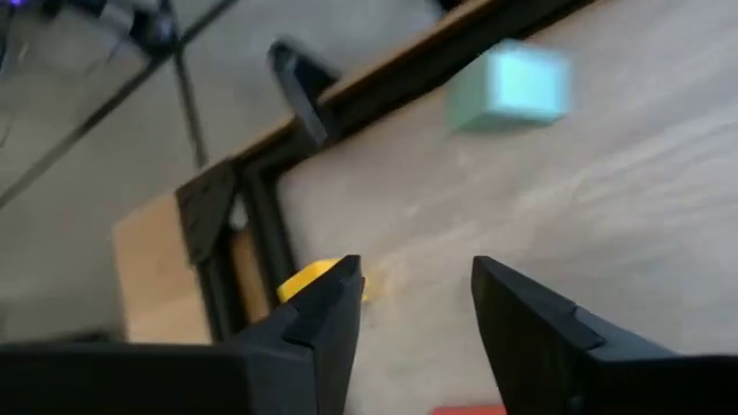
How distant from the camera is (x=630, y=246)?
167 mm

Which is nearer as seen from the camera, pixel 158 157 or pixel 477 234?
pixel 477 234

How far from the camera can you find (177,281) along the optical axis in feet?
0.971

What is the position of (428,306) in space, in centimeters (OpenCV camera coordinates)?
(3.1, 5.2, 20.5)

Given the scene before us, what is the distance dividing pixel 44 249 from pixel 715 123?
274.6cm

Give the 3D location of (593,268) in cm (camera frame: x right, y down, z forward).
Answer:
(10.3, 2.6, 17.2)

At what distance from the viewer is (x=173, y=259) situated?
302 millimetres

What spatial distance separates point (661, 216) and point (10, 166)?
3259 mm

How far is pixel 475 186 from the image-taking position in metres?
0.200

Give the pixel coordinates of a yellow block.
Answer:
(302, 280)

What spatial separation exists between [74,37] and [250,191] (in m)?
2.665

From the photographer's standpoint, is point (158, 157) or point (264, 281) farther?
point (158, 157)

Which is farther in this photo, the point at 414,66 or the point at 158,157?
the point at 158,157

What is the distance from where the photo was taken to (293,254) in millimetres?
248

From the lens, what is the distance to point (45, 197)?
6.912 ft

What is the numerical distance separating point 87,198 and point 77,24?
3.396ft

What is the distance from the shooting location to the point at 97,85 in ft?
6.488

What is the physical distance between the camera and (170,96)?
1685 millimetres
